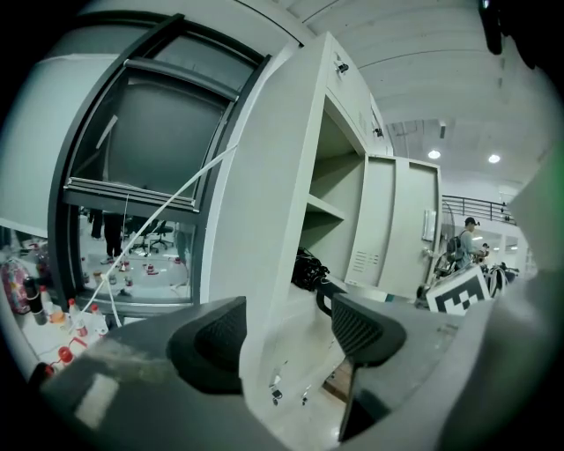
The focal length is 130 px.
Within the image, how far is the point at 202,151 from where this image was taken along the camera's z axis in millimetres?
643

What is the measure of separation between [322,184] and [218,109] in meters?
0.83

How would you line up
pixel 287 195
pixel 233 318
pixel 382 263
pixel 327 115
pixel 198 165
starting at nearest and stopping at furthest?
1. pixel 233 318
2. pixel 287 195
3. pixel 327 115
4. pixel 382 263
5. pixel 198 165

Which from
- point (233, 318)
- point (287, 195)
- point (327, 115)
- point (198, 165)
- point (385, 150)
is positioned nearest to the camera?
point (233, 318)

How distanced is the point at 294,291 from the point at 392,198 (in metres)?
0.37

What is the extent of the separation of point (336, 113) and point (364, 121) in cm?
20.1

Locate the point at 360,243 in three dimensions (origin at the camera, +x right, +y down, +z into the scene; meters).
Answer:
(0.224, 0.048, 0.359)

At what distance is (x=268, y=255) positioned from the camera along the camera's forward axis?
0.650 feet

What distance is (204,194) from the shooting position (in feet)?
2.15

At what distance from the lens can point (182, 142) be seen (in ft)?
1.89

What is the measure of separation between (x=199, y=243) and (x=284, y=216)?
0.69 metres

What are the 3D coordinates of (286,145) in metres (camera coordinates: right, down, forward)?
(0.004, -0.140, 0.208)

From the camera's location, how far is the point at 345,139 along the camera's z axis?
33.7cm

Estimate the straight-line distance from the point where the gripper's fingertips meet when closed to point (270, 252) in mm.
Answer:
90

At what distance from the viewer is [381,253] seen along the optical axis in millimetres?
325

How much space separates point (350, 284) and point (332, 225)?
0.20 m

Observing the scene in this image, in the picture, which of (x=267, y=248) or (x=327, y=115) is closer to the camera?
(x=267, y=248)

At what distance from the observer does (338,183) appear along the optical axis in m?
0.44

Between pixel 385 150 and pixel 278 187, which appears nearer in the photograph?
pixel 278 187

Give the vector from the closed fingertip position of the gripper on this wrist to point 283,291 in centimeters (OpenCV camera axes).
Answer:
(-1.0, 4.3, 7.9)

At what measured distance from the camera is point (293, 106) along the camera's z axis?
220 mm

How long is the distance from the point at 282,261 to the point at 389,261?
32.1 centimetres

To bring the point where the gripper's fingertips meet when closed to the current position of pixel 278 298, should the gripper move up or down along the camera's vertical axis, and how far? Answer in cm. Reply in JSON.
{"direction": "down", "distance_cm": 5.2}

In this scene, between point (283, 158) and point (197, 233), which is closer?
point (283, 158)

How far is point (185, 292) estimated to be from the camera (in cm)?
88.8

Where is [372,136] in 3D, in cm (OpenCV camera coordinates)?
(33.3, -34.4, 39.4)

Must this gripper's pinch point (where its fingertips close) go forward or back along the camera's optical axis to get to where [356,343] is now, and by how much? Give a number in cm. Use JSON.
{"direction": "back", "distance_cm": 5.9}
